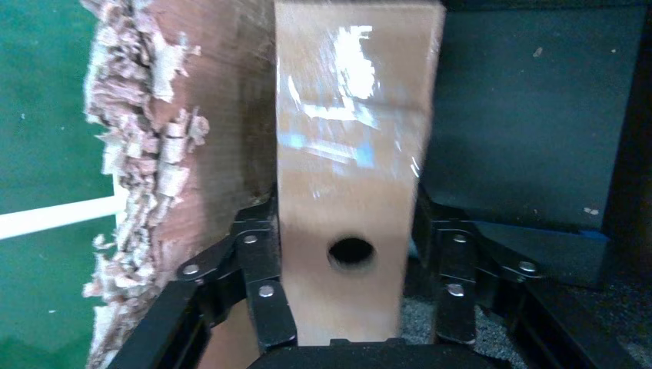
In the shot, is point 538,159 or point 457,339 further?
point 538,159

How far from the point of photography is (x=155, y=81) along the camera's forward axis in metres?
0.108

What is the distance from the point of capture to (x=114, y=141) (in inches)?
4.12

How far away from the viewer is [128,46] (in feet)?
0.328

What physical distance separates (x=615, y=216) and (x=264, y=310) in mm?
304

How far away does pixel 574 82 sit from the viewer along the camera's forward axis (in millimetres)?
256

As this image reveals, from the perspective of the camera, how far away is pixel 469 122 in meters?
0.284

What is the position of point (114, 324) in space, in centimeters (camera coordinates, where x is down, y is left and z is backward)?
(4.8, 7.4, -11.6)

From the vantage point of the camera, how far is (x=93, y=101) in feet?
0.320

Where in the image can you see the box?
[350,154]

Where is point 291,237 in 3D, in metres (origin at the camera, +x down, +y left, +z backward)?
(0.020, 0.015, -0.139)

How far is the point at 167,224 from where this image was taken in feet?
0.393

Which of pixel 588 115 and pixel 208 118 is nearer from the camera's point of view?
pixel 208 118

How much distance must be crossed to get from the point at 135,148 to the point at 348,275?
9.2 centimetres

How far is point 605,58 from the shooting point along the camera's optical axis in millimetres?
248

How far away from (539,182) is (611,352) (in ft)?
0.762

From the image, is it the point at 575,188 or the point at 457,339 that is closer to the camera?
the point at 457,339

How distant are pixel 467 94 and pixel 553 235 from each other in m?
0.137
